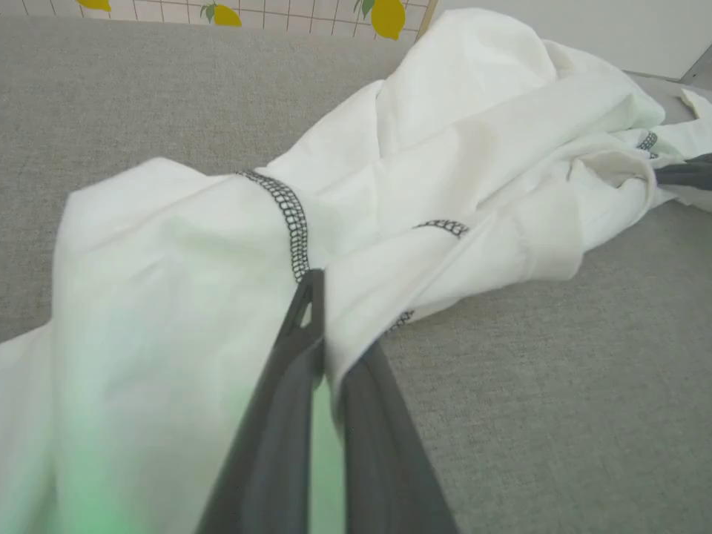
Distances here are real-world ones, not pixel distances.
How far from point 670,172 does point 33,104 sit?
378mm

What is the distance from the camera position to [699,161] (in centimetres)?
23.7

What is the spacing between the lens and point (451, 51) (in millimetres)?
227

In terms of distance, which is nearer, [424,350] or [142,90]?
[424,350]

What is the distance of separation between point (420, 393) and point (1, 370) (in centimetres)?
14.5

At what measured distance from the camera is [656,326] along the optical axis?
19.0cm

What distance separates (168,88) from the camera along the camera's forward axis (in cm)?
20.5

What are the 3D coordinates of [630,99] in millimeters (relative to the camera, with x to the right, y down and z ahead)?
(185, -113, 256)

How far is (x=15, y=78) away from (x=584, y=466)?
1.134ft

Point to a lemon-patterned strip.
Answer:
[386, 10]

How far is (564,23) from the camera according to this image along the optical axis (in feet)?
3.49

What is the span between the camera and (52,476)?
0.311 ft

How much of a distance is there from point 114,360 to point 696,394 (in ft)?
0.78

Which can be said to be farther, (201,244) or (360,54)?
(360,54)

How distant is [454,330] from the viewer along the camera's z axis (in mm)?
159

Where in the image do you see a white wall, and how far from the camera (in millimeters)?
(580, 30), 1092 millimeters

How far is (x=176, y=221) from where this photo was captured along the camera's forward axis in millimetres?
113

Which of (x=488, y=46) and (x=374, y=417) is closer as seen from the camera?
(x=374, y=417)

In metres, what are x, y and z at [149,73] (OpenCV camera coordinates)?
(-0.132, -0.125, 0.211)
